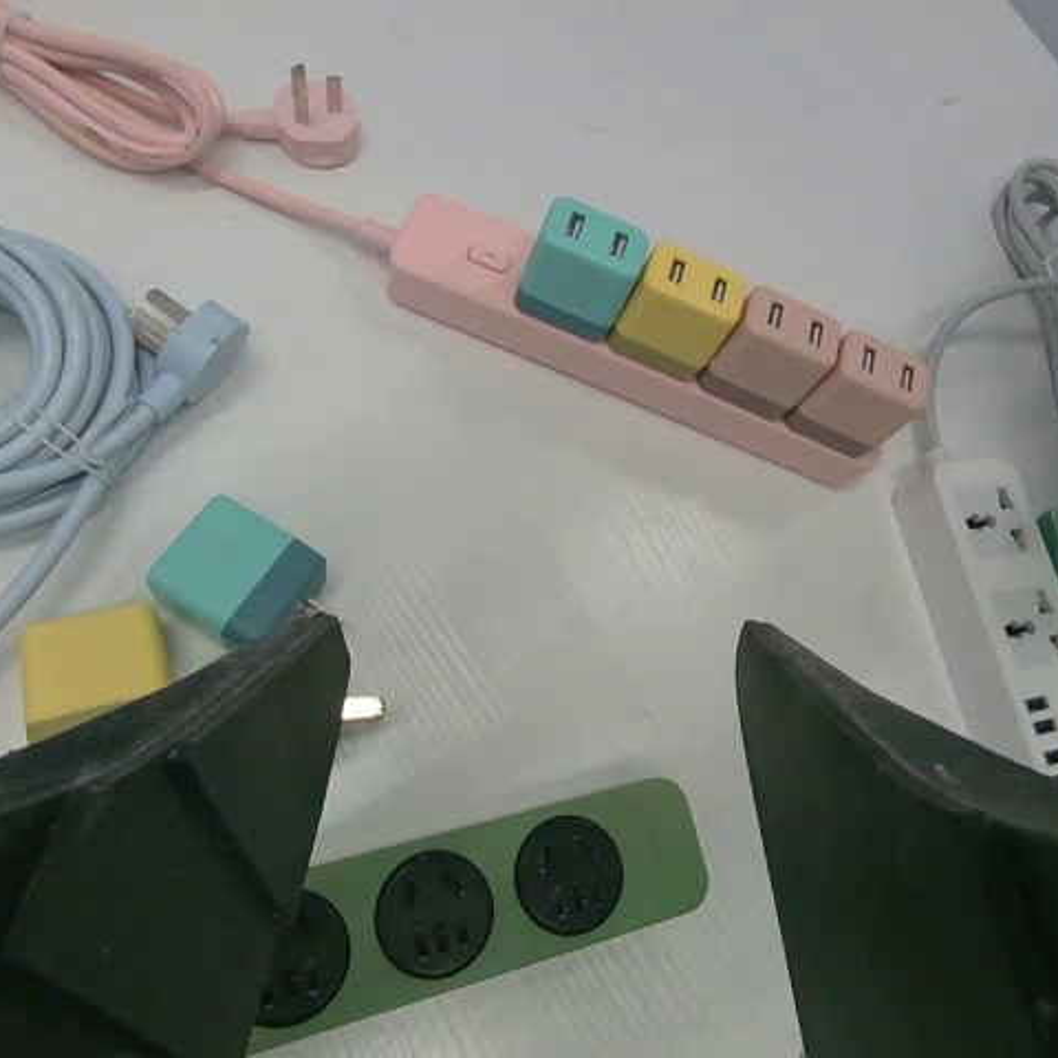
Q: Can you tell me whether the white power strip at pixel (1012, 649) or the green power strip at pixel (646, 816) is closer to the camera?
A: the green power strip
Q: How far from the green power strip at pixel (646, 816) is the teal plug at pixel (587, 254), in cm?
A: 20.2 centimetres
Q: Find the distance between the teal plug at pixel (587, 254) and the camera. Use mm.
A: 317 millimetres
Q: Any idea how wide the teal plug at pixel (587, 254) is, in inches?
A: 1.5 inches
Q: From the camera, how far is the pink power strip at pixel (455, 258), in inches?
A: 13.9 inches
